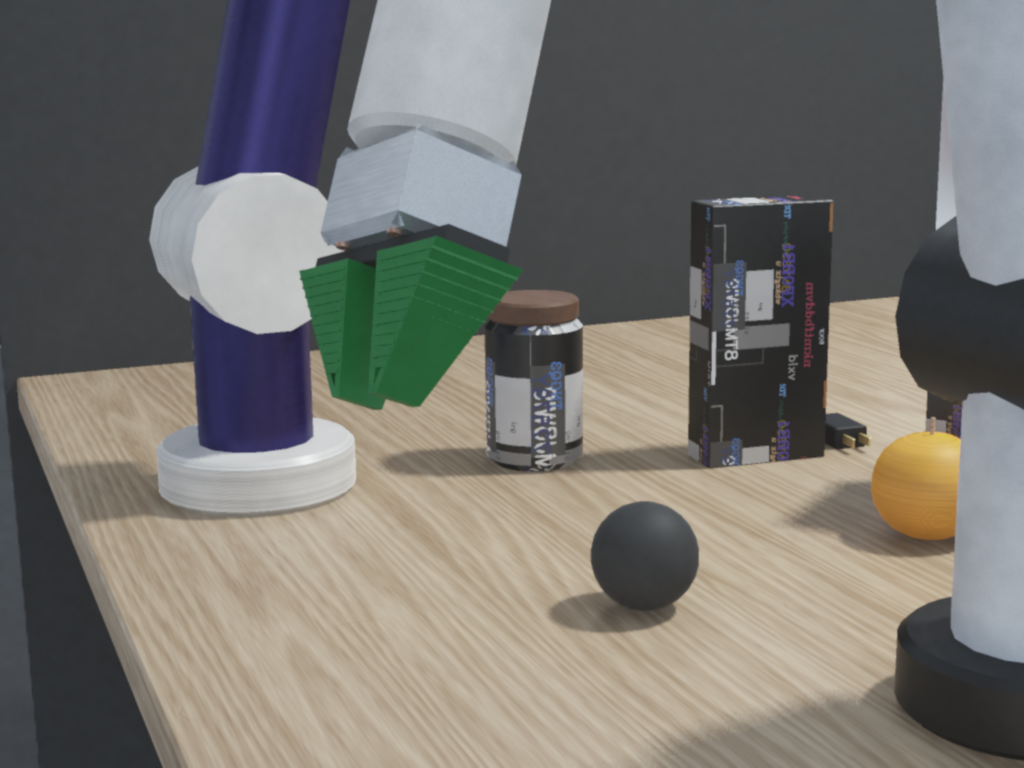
How far is the plug at (845, 432) from where the picture was taken? Measure in inches. A rough figure will do. Just the number.
=> 43
Find the distance between the ball at (644, 555) and the camera. Measure in inches. A rough figure will do. Just the number.
=> 30
Distance of the spot at (1, 466) from the lens? Measure in inches. A rough figure will do. Just the number.
=> 147
Give me the depth of the spot at (317, 313). Measure in inches. A rough figure will do. Just the number.
=> 20
is the camera less than 20 in away from the box at (759, 329)
True or false?
=> false
